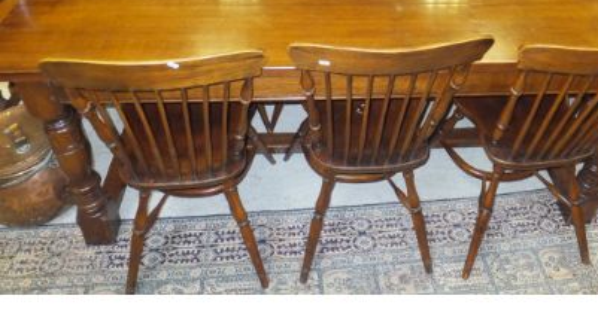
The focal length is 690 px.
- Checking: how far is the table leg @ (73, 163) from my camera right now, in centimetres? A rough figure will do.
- about 189 centimeters
